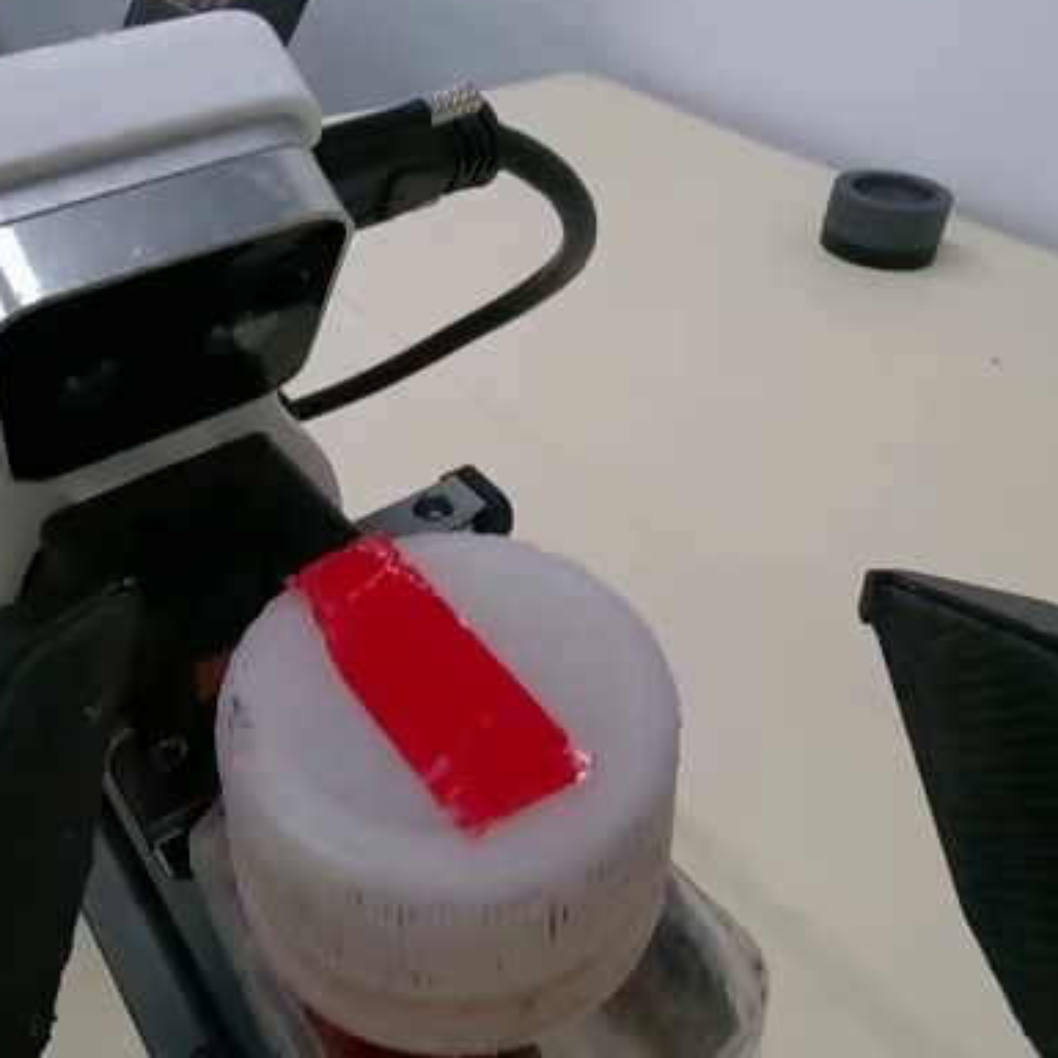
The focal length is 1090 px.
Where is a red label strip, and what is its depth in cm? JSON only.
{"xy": [485, 748], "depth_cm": 9.1}
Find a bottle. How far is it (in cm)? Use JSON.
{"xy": [485, 987], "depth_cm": 8.9}
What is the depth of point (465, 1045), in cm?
9.4
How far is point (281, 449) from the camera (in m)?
0.17
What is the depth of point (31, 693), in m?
0.07
